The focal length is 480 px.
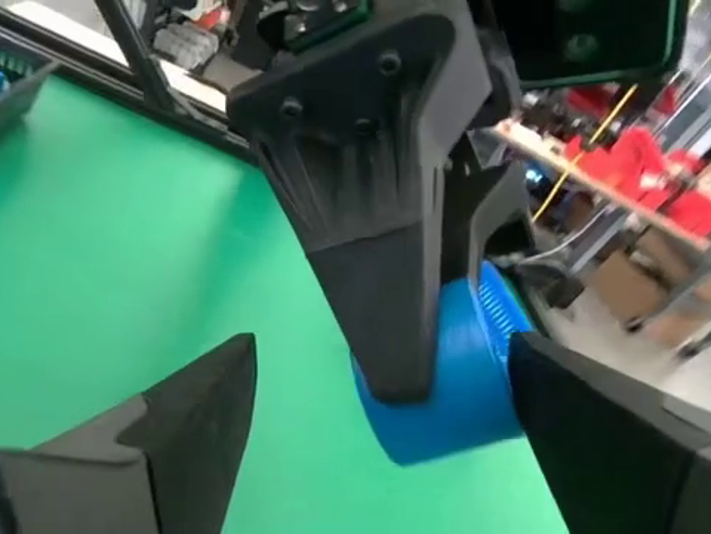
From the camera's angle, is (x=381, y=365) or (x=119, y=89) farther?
(x=119, y=89)

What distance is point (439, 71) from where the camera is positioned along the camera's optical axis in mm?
108

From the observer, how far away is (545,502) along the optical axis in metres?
0.368

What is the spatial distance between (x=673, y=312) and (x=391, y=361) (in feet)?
12.353

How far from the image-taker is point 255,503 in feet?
0.820

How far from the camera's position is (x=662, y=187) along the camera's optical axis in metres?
2.570

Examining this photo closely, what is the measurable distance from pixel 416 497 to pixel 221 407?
26.7cm

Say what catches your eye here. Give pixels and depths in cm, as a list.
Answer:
- block [455, 371]: 10.4 cm

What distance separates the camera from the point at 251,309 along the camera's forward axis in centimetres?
36.0

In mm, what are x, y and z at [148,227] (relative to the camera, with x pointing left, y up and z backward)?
(163, 31, -367)

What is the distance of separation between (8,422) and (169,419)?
21.1cm

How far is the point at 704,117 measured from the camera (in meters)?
3.559

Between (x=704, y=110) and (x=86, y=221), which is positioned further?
(x=704, y=110)

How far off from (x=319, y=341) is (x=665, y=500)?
0.319 m

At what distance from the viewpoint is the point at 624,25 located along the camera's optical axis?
14.1 centimetres

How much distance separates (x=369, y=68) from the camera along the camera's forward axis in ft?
0.365

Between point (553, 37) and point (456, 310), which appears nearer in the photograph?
point (456, 310)

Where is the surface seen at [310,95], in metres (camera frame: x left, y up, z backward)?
(0.011, 0.042, -0.117)
